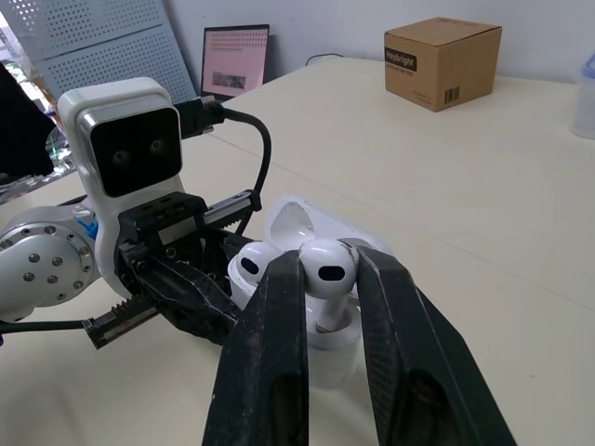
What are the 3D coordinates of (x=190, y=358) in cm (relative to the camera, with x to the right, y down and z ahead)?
(-8.7, 10.7, 29.0)

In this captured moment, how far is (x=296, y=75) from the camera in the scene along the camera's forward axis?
0.794m

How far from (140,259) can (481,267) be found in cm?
27.4

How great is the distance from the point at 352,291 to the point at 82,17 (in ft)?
4.167

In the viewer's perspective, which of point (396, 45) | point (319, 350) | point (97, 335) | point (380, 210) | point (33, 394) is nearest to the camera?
point (319, 350)

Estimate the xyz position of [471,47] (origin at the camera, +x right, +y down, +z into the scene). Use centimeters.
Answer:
(23.2, -23.7, 47.9)

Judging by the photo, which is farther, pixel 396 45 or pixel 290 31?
pixel 290 31

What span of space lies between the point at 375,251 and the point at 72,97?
5.83 inches

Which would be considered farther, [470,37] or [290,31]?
[290,31]

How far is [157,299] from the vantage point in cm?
15.9

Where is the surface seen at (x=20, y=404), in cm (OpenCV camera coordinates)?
(-21.8, 14.1, 28.2)

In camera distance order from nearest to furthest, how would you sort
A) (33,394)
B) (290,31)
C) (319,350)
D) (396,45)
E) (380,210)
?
(319,350), (33,394), (380,210), (396,45), (290,31)

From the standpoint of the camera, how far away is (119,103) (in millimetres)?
160

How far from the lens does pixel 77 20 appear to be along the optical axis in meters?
1.015

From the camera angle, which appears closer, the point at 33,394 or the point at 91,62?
the point at 33,394

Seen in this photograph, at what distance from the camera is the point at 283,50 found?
96.4cm

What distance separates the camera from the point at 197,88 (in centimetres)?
135.7

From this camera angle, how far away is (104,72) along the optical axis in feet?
3.543

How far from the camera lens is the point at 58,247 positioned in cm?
21.9

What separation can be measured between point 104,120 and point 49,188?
535 mm

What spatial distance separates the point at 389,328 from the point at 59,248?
0.733 feet

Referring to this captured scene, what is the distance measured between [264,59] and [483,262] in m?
0.851

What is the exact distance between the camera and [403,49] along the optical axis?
0.540 m
